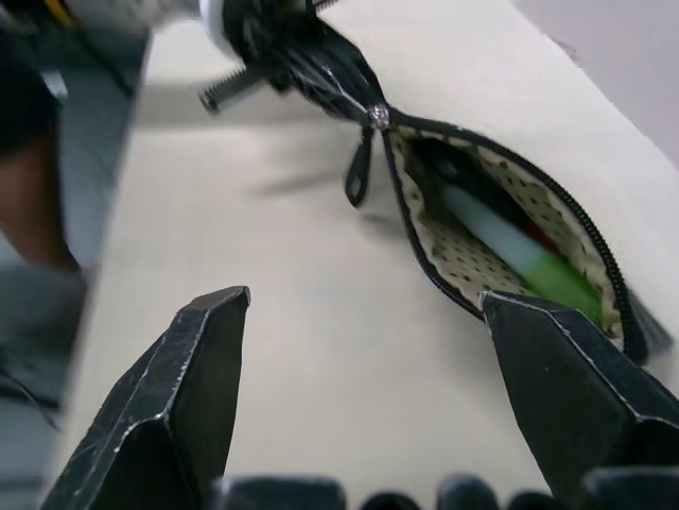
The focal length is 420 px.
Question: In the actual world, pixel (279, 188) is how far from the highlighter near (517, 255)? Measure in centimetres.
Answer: 15.8 cm

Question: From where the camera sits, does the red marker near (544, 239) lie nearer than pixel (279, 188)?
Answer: Yes

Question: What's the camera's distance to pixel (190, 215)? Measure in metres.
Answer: 0.273 m

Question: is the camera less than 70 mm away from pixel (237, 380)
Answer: No

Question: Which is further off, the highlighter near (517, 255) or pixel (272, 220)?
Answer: Pixel (272, 220)

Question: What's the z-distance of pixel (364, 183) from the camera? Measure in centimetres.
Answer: 26.8 cm

